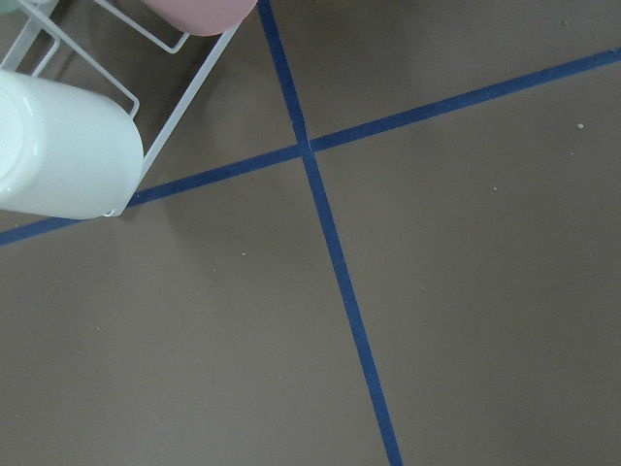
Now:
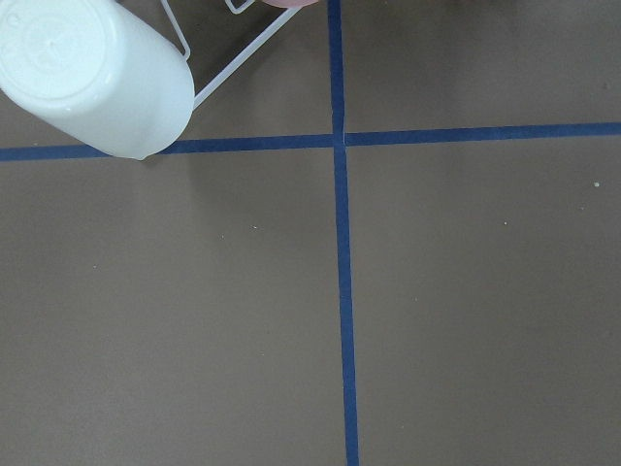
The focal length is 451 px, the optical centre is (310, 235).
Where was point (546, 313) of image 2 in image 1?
[561, 270]
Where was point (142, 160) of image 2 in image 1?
[119, 216]
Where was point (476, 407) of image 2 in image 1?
[513, 383]
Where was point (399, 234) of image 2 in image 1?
[388, 226]
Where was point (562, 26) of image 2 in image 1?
out of view
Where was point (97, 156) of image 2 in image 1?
[73, 223]
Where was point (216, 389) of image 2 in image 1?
[245, 424]
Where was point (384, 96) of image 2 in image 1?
[339, 93]
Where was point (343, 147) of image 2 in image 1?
[312, 153]
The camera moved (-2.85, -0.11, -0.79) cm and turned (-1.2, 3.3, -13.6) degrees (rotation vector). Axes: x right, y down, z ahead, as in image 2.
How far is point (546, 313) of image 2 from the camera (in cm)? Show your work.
In image 1: (561, 270)
Lens distortion: small
With the camera's turn undone = (561, 270) rotated by (1.2, -3.3, 13.6) degrees = (514, 313)
Disparity in x = 514 - 546 = -32 px
Pixels from centre = 514 - 310 = 204 px
Depth = (focal length * move right - pixels from centre * move ahead) / disparity = (451 * (-2.85) - 204 * (-0.79)) / (-32) = (-1285.35 - (-161.16)) / (-32) = -1124.19 / (-32) = 35.1 cm
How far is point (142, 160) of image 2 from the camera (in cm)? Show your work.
In image 1: (119, 216)
Lens distortion: small
With the camera's turn undone = (119, 216) rotated by (1.2, -3.3, 13.6) degrees = (99, 157)
Disparity in x = 99 - 142 = -43 px
Pixels from centre = 99 - 310 = -211 px
Depth = (focal length * move right - pixels from centre * move ahead) / disparity = (451 * (-2.85) - (-211) * (-0.79)) / (-43) = (-1285.35 - 166.69) / (-43) = -1452.04 / (-43) = 33.8 cm
